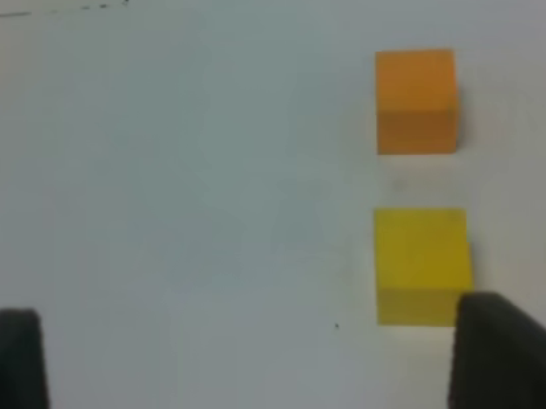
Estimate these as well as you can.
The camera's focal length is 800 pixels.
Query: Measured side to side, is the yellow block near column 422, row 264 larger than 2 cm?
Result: yes
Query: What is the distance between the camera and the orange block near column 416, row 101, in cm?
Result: 40.8 cm
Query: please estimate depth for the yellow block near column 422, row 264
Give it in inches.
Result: 13.9 in
